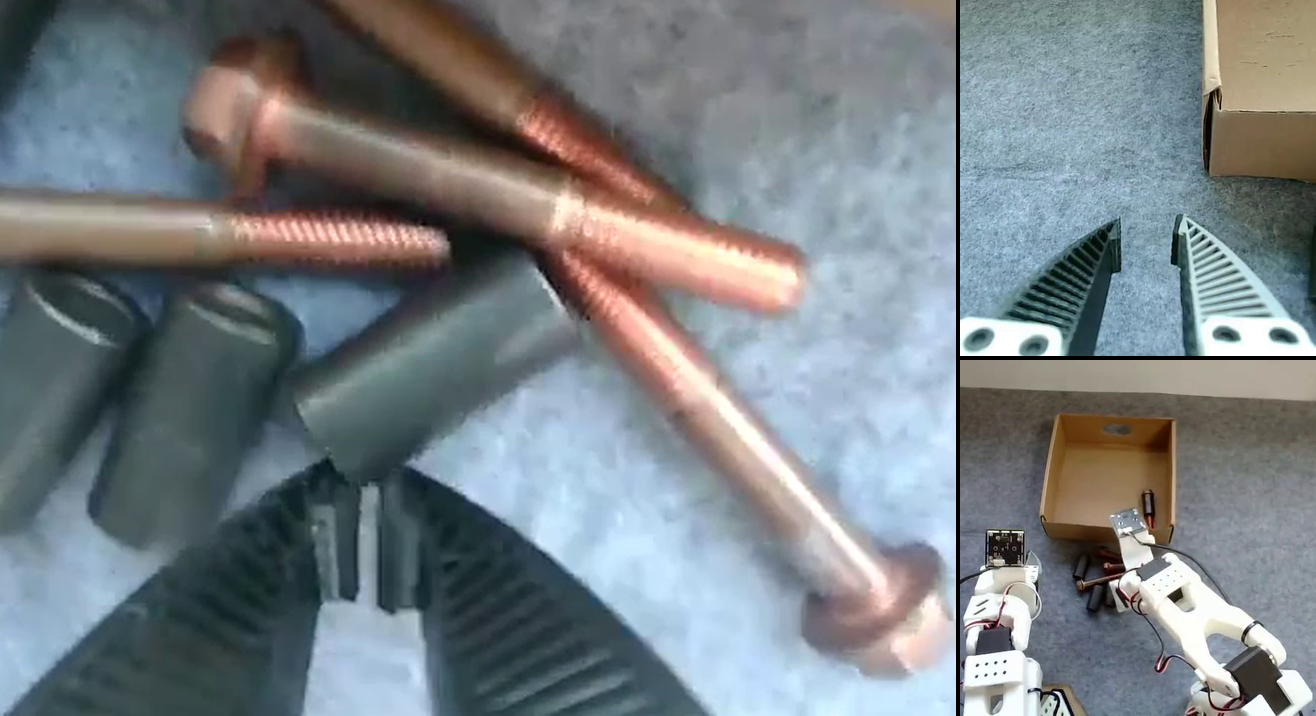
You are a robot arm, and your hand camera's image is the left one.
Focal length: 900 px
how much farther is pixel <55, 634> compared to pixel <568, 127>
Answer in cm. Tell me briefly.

2.6cm behind.

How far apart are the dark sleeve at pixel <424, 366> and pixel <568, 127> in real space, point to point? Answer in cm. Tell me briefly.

Around 3.5cm.

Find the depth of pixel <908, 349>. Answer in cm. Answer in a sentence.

It's 12.0cm away.

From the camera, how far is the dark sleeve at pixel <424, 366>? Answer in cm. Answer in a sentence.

It's roughly 11.4cm from the lens.

